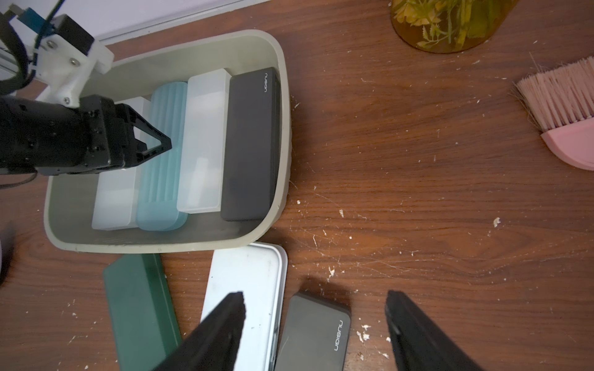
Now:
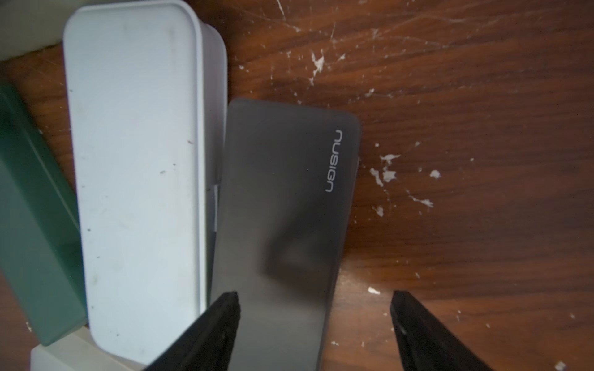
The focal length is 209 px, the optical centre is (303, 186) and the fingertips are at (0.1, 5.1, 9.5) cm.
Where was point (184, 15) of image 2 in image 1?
[275, 254]
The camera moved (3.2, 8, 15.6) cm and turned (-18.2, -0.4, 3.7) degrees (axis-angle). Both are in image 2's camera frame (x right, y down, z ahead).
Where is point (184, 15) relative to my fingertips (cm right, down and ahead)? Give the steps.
Match in image 1: (275, 254)
Lens distortion: small, but non-square pixels can throw off triangulation
Depth by eye ≈ 10.8 cm
Right of the camera ≈ -6.2 cm
Down from the camera ≈ -8.3 cm
From the fingertips = (right, down, depth) − fingertips = (-6.2, -8.3, 10.8) − (0.1, 5.1, 9.5) = (-6.3, -13.4, 1.3) cm
If I closed now, would that point be between the fingertips? no
